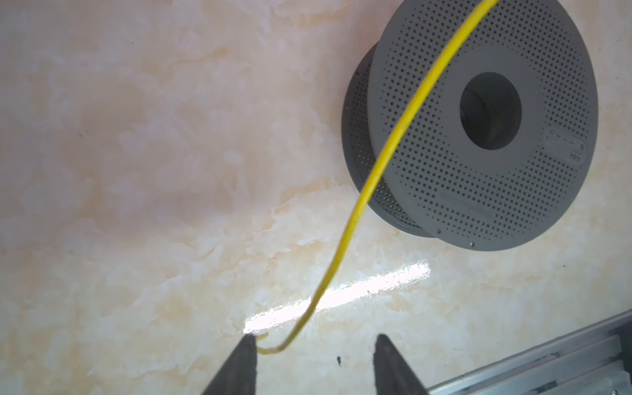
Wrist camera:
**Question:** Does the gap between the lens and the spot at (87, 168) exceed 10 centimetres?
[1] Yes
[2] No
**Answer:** 1

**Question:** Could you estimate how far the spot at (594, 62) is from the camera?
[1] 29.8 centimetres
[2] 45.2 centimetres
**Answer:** 1

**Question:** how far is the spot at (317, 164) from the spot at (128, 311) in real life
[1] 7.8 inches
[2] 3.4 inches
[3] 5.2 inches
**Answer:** 1

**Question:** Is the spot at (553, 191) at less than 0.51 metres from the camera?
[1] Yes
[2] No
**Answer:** 1

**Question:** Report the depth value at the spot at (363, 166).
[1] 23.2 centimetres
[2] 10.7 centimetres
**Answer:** 1

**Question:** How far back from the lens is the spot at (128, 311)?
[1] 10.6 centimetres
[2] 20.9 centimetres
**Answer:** 2

